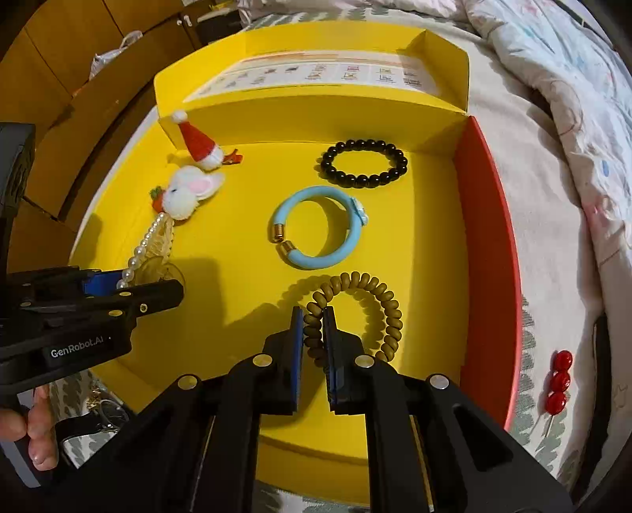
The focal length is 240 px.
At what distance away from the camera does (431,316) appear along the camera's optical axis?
0.136 m

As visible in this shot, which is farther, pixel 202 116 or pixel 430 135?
pixel 202 116

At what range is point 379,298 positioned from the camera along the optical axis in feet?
0.439

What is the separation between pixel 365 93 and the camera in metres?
0.167

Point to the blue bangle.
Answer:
(320, 229)

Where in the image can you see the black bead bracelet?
[363,164]

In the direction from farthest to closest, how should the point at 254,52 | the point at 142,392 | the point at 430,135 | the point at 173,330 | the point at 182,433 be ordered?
the point at 254,52
the point at 430,135
the point at 173,330
the point at 142,392
the point at 182,433

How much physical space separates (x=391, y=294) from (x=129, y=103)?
3.738 feet

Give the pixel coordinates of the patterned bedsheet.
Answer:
(553,300)

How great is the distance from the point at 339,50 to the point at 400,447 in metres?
0.423

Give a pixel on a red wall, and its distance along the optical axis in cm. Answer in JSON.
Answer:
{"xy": [490, 245], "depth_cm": 11.7}

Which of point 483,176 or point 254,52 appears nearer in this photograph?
point 483,176

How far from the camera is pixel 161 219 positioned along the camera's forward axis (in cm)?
16.7

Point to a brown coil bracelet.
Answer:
(356,312)

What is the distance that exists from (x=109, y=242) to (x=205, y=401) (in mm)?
225

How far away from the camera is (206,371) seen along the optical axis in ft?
0.461

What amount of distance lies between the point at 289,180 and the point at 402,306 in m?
0.133

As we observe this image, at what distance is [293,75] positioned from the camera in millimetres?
207

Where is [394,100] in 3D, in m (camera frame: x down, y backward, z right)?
(-0.123, -0.161, 0.066)

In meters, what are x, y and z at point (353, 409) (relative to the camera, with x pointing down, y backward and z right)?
(0.048, -0.064, 0.013)

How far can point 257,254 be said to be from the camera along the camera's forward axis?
172mm

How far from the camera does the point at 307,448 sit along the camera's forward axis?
112mm
